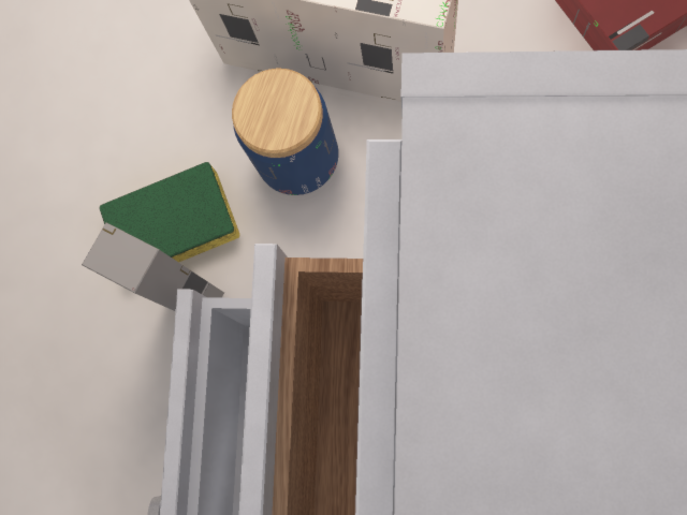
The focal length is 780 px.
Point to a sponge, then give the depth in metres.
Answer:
(176,214), 0.728 metres

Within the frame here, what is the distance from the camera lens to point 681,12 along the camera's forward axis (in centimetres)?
71.1

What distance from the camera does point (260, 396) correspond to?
0.400 metres

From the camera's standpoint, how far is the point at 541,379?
21.9 cm

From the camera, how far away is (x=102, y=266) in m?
0.555

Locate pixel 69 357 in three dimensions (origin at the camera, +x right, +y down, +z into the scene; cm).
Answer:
(-25.9, 9.5, 74.1)

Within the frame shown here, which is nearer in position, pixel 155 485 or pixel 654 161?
pixel 654 161

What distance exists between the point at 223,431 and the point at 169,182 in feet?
0.790

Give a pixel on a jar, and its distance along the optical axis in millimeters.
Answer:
(286, 131), 640 millimeters

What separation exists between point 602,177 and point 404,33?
0.425m

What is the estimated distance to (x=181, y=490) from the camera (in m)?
0.560

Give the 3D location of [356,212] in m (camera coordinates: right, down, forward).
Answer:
(0.013, -0.042, 0.743)

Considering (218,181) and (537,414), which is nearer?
(537,414)

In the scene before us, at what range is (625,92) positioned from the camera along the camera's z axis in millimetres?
233

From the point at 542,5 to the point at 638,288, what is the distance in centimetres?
61.3

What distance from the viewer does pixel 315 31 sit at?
66.2cm

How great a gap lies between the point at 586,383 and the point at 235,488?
0.519 metres

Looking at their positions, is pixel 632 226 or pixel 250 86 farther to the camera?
pixel 250 86

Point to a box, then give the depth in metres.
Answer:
[143,268], 0.551 metres

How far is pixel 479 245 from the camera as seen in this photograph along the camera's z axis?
22.8cm
